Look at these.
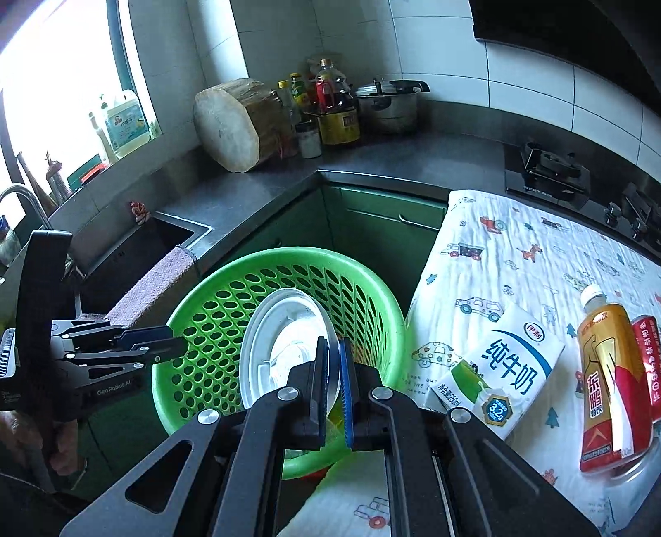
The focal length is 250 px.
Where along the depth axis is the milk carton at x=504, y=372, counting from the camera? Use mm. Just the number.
135
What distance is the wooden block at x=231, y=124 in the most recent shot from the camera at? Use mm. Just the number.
552
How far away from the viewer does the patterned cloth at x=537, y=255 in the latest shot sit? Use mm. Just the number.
251
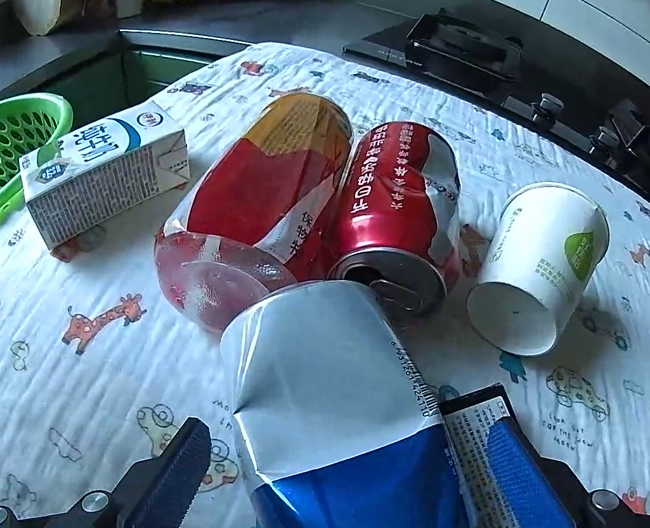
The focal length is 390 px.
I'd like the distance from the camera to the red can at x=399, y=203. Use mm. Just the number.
162
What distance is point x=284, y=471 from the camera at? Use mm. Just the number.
100
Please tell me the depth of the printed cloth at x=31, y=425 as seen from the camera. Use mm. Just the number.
133
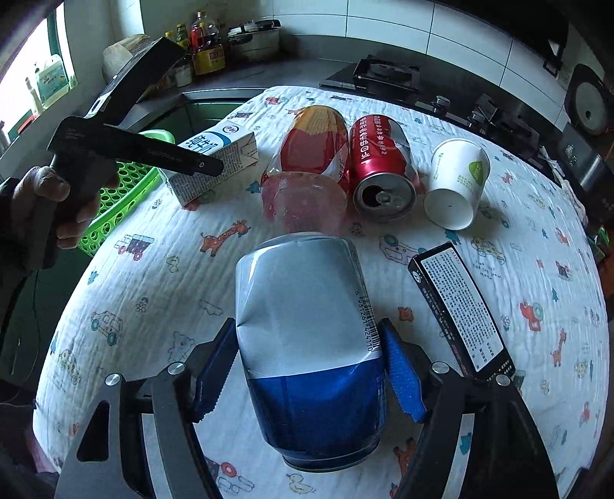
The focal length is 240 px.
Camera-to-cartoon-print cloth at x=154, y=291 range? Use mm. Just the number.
172
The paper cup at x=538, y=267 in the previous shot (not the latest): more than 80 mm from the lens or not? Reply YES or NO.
YES.
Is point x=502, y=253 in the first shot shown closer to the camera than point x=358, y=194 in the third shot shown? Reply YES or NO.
NO.
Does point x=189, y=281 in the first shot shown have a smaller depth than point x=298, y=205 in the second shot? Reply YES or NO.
NO.
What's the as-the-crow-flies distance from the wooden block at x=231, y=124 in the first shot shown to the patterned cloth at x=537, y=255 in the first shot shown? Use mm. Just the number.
726
